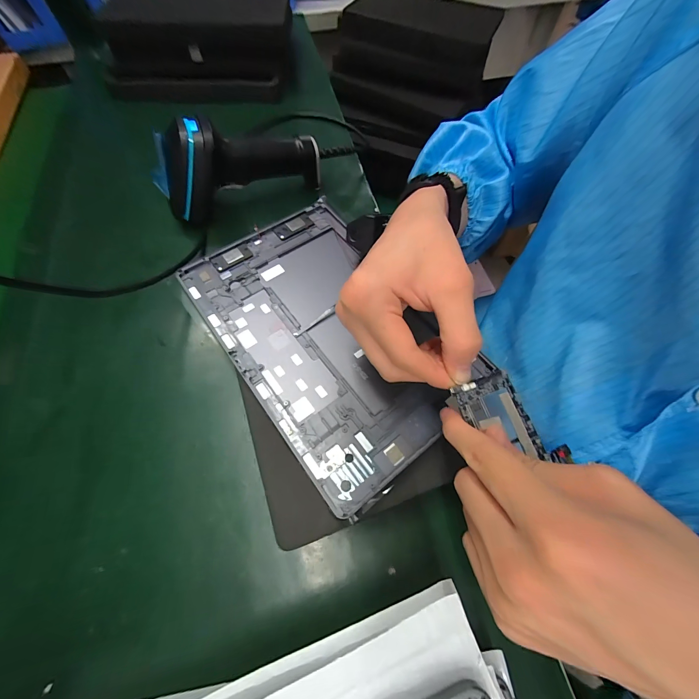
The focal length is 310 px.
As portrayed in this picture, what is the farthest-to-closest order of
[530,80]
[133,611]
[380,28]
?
[380,28] → [530,80] → [133,611]

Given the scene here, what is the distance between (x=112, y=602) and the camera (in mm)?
200

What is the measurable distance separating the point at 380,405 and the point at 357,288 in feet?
0.343

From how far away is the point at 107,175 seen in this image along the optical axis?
38.3cm

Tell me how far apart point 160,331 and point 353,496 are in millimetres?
220

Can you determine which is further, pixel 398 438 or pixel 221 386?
pixel 221 386

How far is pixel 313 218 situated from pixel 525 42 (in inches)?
38.15

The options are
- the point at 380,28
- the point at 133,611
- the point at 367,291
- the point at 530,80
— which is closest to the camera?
the point at 367,291

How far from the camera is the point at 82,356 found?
27.1cm

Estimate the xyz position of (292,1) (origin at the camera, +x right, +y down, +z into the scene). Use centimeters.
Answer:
(-11.0, -67.0, 59.7)

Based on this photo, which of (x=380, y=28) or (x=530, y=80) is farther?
(x=380, y=28)

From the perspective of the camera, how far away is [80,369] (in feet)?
0.874

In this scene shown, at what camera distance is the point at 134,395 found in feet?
0.855

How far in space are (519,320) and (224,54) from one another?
52.8 cm

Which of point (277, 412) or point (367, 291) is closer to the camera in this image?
point (367, 291)

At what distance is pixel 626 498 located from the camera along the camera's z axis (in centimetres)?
13.2

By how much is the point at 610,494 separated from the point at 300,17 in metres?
0.865

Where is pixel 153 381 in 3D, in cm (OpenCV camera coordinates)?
(-16.9, 2.8, 26.7)

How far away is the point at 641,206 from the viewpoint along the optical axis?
188mm

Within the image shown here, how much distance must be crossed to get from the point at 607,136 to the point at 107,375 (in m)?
0.408

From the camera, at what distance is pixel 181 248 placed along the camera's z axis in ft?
1.105

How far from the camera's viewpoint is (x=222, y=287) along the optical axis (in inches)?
11.20

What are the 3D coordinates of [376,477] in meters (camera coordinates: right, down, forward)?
(0.019, 0.090, 0.217)
